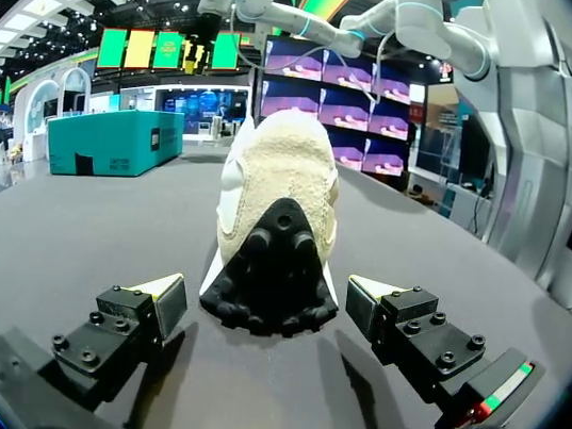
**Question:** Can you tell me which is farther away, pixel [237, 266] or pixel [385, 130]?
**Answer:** pixel [385, 130]

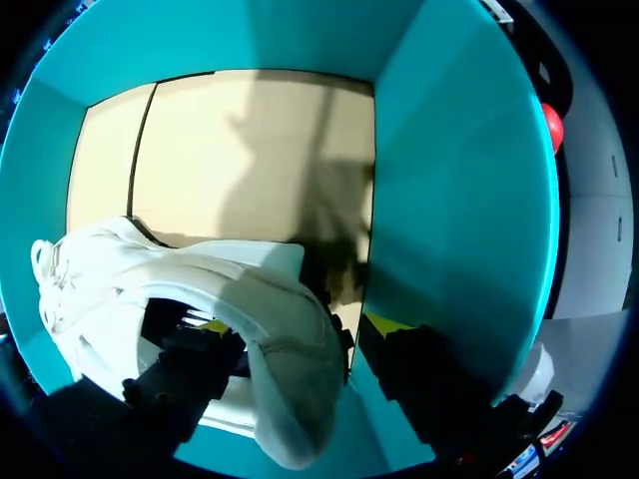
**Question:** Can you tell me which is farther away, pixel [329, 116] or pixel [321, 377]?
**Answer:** pixel [329, 116]

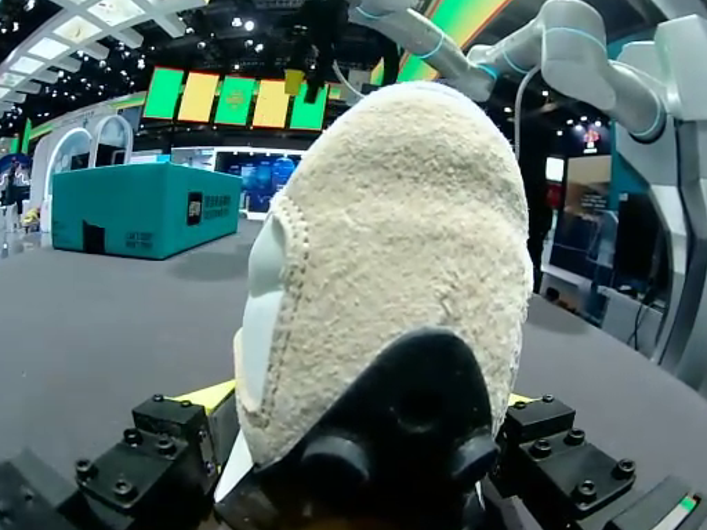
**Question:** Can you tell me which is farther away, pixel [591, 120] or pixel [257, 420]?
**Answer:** pixel [591, 120]

